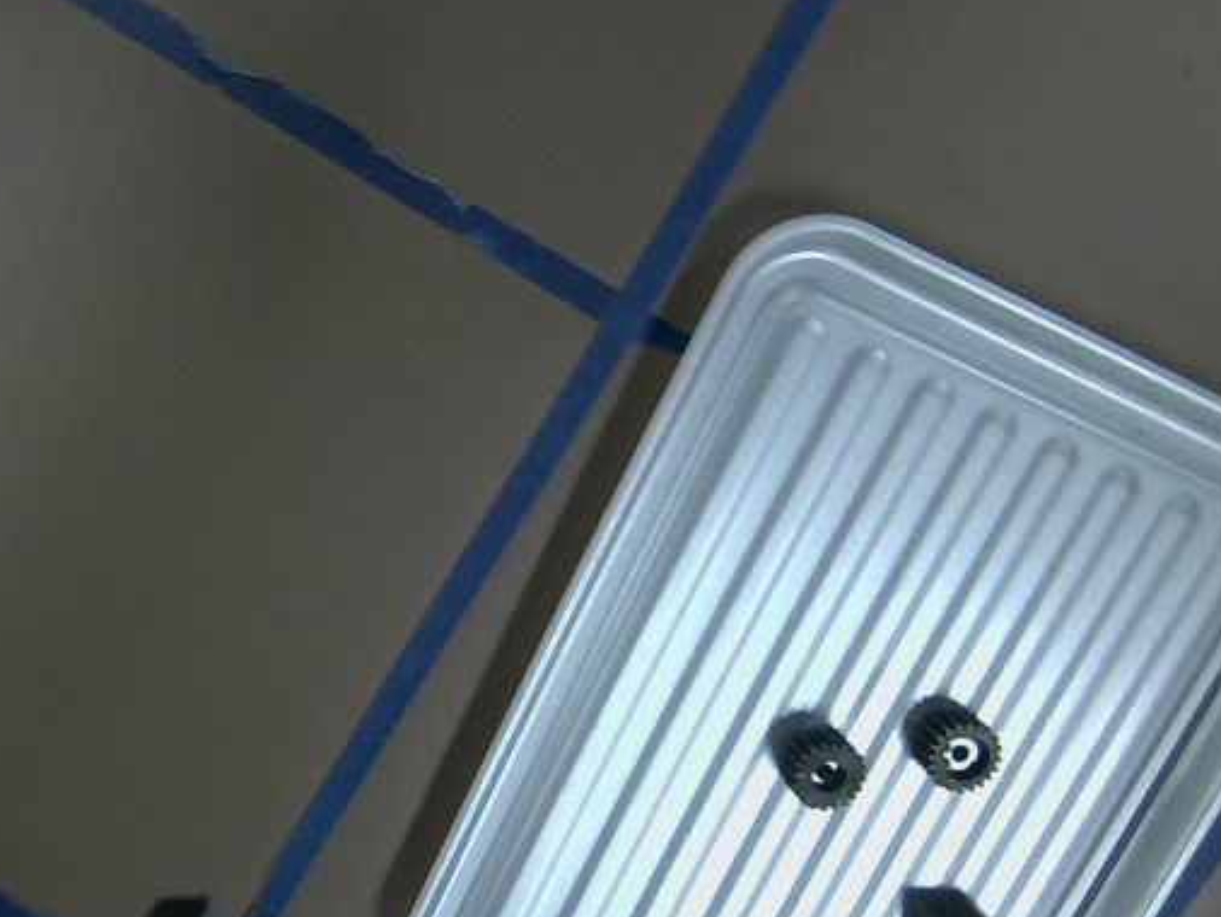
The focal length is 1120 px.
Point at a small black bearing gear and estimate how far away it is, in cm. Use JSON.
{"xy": [954, 744], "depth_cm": 32.0}
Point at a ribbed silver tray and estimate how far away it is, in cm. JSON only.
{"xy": [906, 488], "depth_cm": 30.1}
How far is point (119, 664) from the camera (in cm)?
31.0
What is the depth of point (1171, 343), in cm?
30.0
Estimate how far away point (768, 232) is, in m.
0.290
